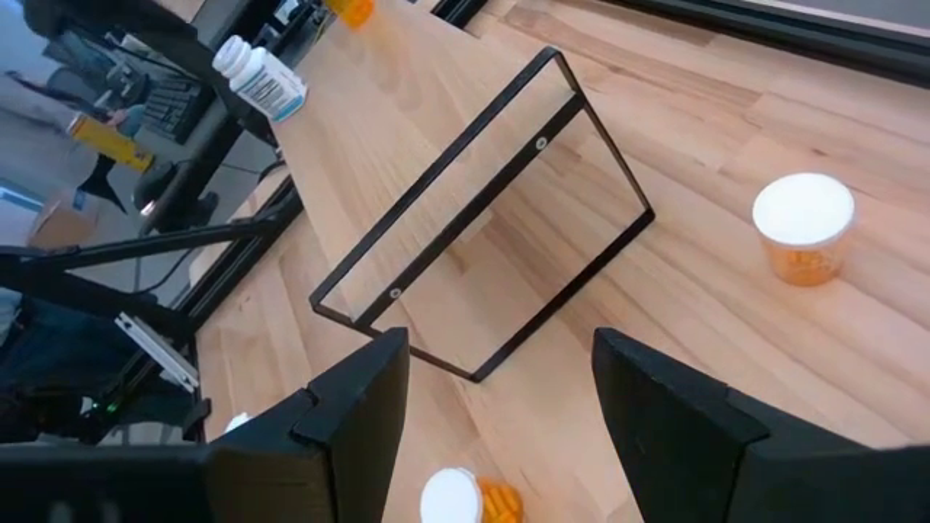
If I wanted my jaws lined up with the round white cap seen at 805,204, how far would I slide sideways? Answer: It's 6.9 inches to the right.
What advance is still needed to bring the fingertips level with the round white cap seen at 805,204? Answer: 6.1 inches more.
